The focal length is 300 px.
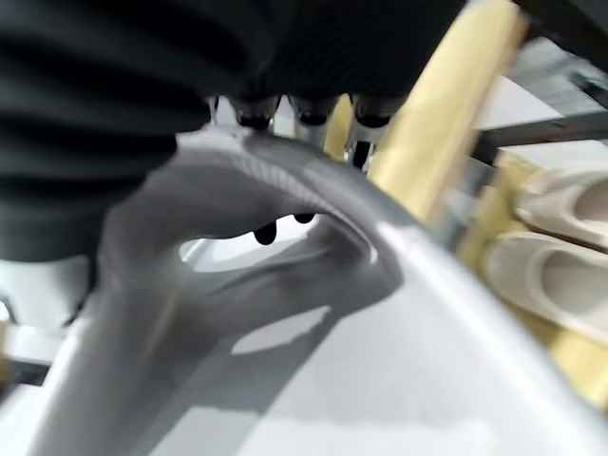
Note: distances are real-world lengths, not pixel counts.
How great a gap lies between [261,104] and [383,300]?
7.3 centimetres

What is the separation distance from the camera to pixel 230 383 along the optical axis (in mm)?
106

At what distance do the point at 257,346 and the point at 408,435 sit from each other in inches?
2.22

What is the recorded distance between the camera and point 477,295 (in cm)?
7.7

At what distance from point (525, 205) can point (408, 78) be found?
1.635 ft

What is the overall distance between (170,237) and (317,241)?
0.199ft

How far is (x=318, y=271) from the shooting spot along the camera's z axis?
0.12 m

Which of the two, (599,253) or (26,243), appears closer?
(26,243)

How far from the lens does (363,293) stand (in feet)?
0.35

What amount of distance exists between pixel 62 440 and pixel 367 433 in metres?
0.08

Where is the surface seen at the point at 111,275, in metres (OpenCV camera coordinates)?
(-0.053, 0.010, 0.089)

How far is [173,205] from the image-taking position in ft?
0.33

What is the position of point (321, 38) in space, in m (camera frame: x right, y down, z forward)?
(0.006, -0.041, 0.061)

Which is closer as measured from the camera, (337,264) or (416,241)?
(416,241)

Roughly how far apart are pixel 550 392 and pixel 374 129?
0.298 feet

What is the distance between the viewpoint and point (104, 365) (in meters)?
0.09

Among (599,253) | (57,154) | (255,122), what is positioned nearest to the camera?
(57,154)

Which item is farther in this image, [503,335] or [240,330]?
[240,330]

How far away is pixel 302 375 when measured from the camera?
10.2 cm

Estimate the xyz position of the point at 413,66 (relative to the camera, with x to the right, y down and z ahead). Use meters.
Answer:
(0.031, -0.043, 0.074)

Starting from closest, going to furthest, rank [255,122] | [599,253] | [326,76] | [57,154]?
1. [57,154]
2. [326,76]
3. [255,122]
4. [599,253]

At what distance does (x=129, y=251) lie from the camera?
0.10 metres

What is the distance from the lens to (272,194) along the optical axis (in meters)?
0.10
